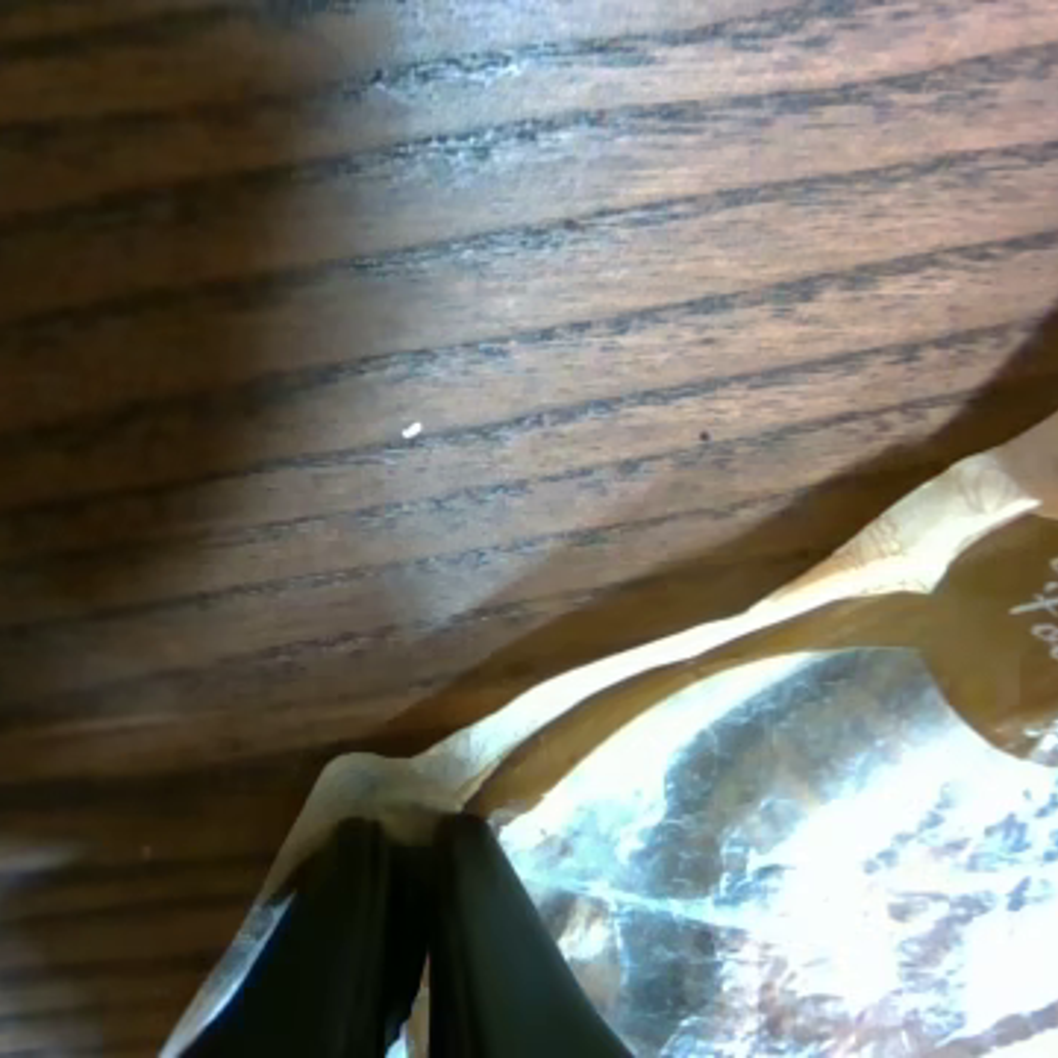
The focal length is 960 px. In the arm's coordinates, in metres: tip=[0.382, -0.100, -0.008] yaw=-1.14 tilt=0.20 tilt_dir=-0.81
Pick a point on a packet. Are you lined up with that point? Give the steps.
Packet: at (909, 821)
Where the gripper would land: (376, 859)
Offset right in the picture ≈ 0.058 m
Offset up in the picture ≈ -0.001 m
Picture right, in the arm's axes = (cos(yaw), sin(yaw)) = (cos(-1.14), sin(-1.14)) = (0.418, -0.909)
Picture up, in the arm's axes = (-sin(yaw), cos(yaw)) = (0.909, 0.418)
Move = offset right × picture right + offset up × picture up = 0.058 × (0.418, -0.909) + (-0.001) × (0.909, 0.418) = (0.023, -0.053) m
Target = tip + move = (0.382, -0.100) + (0.023, -0.053) = (0.405, -0.153) m
Distance to move = √(0.023² + (-0.053)²) = 0.058 m
Lined up (within 0.02 m)? 0.058 ≥ 0.02, so no
